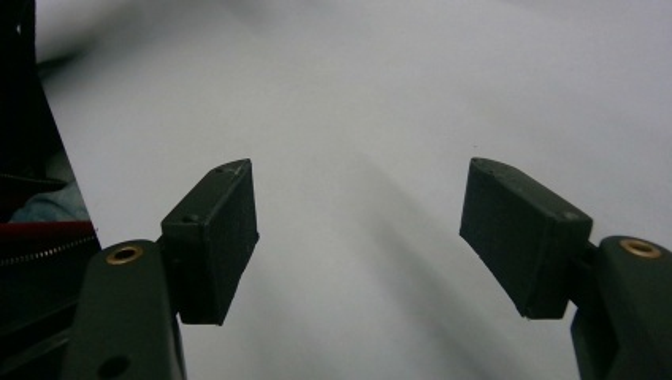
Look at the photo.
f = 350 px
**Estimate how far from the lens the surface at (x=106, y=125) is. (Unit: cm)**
26.1 cm.

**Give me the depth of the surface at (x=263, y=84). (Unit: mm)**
237 mm.

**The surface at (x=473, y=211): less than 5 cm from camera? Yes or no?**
No.

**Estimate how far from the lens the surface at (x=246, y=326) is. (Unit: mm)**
156 mm.

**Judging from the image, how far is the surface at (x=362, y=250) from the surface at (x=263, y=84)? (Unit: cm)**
14.1 cm.

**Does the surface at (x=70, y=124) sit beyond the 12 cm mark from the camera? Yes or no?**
Yes.

